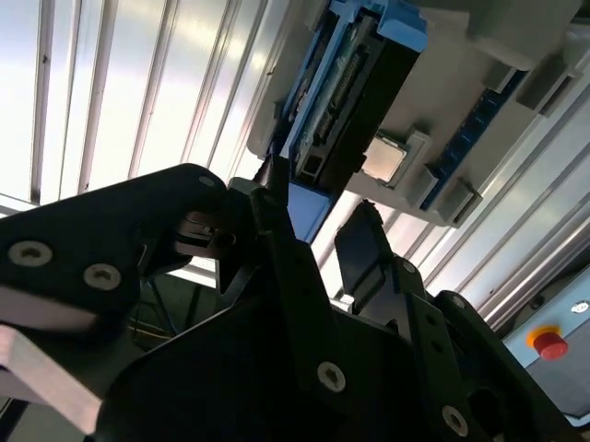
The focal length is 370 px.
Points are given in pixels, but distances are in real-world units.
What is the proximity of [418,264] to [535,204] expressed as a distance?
0.406 feet

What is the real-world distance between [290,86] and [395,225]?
16.9cm

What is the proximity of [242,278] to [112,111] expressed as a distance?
26.2 cm

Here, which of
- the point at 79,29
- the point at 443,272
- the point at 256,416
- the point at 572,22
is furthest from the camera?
the point at 443,272

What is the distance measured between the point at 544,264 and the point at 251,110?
34.6cm

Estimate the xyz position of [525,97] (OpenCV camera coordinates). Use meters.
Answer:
(0.179, -0.094, 0.279)

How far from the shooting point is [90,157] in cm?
32.0

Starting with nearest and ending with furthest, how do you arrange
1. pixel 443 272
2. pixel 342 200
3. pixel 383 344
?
pixel 383 344, pixel 342 200, pixel 443 272

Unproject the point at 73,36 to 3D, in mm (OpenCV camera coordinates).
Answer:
(-163, -136, 267)

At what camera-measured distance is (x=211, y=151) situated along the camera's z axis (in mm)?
318

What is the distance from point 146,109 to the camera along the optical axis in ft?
0.97

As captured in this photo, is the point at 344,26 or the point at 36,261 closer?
the point at 36,261

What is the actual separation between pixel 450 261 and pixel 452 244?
22 mm

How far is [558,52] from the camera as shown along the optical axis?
0.868 feet

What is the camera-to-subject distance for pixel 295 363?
63 mm

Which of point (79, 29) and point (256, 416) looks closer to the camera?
point (256, 416)

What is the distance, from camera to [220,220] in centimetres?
10.5

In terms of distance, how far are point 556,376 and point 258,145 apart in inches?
17.85

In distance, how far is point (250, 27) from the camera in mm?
266

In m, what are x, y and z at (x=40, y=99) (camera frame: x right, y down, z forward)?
(-0.205, -0.097, 0.292)

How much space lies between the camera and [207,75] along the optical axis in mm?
284

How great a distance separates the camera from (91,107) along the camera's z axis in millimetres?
296

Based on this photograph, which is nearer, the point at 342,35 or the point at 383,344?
the point at 383,344
